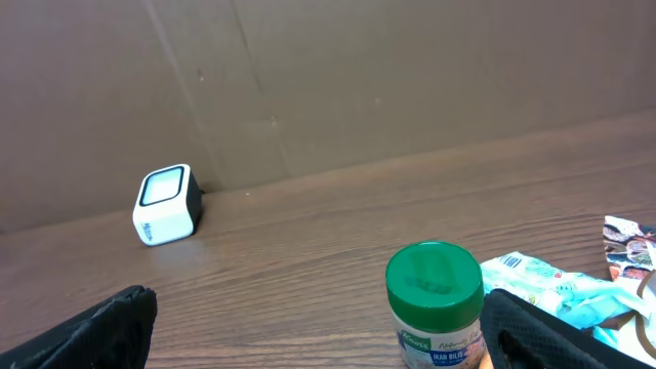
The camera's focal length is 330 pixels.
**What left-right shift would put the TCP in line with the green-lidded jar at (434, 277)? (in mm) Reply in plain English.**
The lateral offset of the green-lidded jar at (434, 277) from the gripper fingertips is 74 millimetres right.

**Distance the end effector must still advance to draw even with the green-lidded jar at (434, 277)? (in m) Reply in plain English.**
Ignoring sideways offset, the green-lidded jar at (434, 277) is ahead of the fingertips along the tool axis by 0.108 metres.

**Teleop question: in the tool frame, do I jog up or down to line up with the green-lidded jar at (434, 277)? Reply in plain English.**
In the gripper's frame, the vertical direction toward the green-lidded jar at (434, 277) is down.

